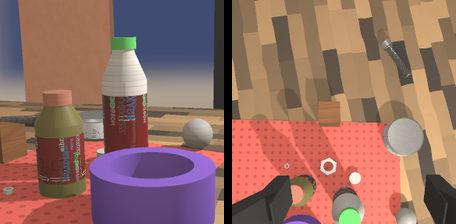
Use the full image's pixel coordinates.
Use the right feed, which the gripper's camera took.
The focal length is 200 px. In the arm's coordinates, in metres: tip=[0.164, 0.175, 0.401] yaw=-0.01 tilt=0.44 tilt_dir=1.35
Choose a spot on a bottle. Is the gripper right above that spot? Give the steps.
Bottle: pixel (349, 213)
Going straight down, the gripper lands at: (343, 170)
Error right in the picture ≈ 0.003 m
Error up in the picture ≈ -0.052 m
Picture right, in the arm's axes = (cos(yaw), sin(yaw)) = (cos(-0.01), sin(-0.01)) = (1.000, -0.010)
Picture up, in the arm's axes = (-sin(yaw), cos(yaw)) = (0.010, 1.000)
Move = error right * picture right + error up * picture up = 0.003 * (1.000, -0.010) + (-0.052) * (0.010, 1.000) = (0.002, -0.052) m
Goal = tip + move = (0.164, 0.175) + (0.002, -0.052) = (0.166, 0.123) m
Length of the move = sqrt(0.002^2 + (-0.052)^2) = 0.052 m
Lined up (within 0.02 m)? 0.052 >= 0.02, so no
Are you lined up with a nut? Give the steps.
Nut: pixel (322, 166)
Going straight down, the gripper lands at: (343, 170)
Error right in the picture ≈ -0.044 m
Error up in the picture ≈ 0.009 m
Picture right, in the arm's axes = (cos(yaw), sin(yaw)) = (cos(-0.01), sin(-0.01)) = (1.000, -0.010)
Picture up, in the arm's axes = (-sin(yaw), cos(yaw)) = (0.010, 1.000)
Move = error right * picture right + error up * picture up = -0.044 * (1.000, -0.010) + 0.009 * (0.010, 1.000) = (-0.044, 0.009) m
Goal = tip + move = (0.164, 0.175) + (-0.044, 0.009) = (0.120, 0.184) m
Length of the move = sqrt((-0.044)^2 + 0.009^2) = 0.045 m
Lined up (within 0.02 m)? 0.045 >= 0.02, so no
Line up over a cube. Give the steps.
Cube: pixel (329, 114)
Going straight down, the gripper lands at: (343, 170)
Error right in the picture ≈ -0.031 m
Error up in the picture ≈ 0.115 m
Picture right, in the arm's axes = (cos(yaw), sin(yaw)) = (cos(-0.01), sin(-0.01)) = (1.000, -0.010)
Picture up, in the arm's axes = (-sin(yaw), cos(yaw)) = (0.010, 1.000)
Move = error right * picture right + error up * picture up = -0.031 * (1.000, -0.010) + 0.115 * (0.010, 1.000) = (-0.030, 0.115) m
Goal = tip + move = (0.164, 0.175) + (-0.030, 0.115) = (0.134, 0.290) m
Length of the move = sqrt((-0.030)^2 + 0.115^2) = 0.119 m
Lined up to begin with (within 0.02 m)? 0.119 >= 0.02, so no
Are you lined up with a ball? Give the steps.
Ball: pixel (406, 219)
Going straight down, the gripper lands at: (343, 170)
Error right in the picture ≈ 0.124 m
Error up in the picture ≈ -0.096 m
Picture right, in the arm's axes = (cos(yaw), sin(yaw)) = (cos(-0.01), sin(-0.01)) = (1.000, -0.010)
Picture up, in the arm's axes = (-sin(yaw), cos(yaw)) = (0.010, 1.000)
Move = error right * picture right + error up * picture up = 0.124 * (1.000, -0.010) + (-0.096) * (0.010, 1.000) = (0.123, -0.097) m
Goal = tip + move = (0.164, 0.175) + (0.123, -0.097) = (0.287, 0.078) m
Length of the move = sqrt(0.123^2 + (-0.097)^2) = 0.157 m
Lined up (within 0.02 m)? 0.157 >= 0.02, so no
